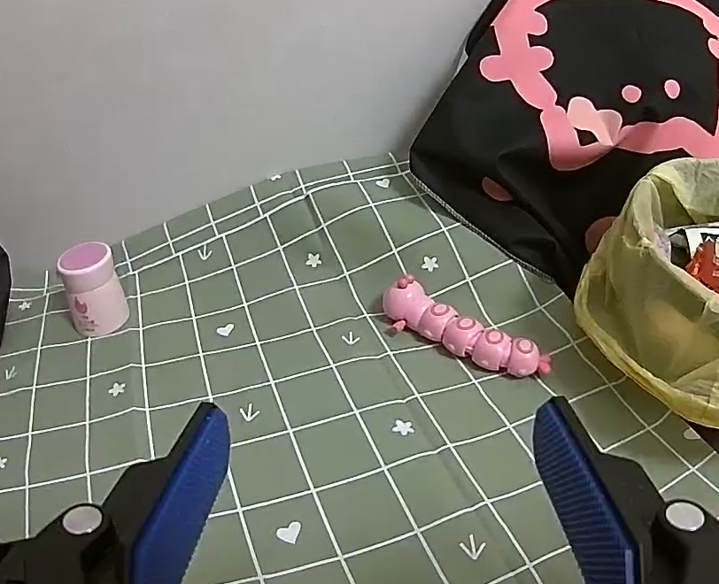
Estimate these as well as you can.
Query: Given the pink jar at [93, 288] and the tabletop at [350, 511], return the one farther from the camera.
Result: The pink jar.
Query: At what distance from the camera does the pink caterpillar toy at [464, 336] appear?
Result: 41 centimeters.
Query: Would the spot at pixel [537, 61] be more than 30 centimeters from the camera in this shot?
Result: Yes.
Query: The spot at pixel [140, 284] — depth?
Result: 49 centimeters.
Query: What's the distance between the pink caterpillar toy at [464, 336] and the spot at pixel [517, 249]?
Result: 11 centimeters.
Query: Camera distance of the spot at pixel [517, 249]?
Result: 46 centimeters.
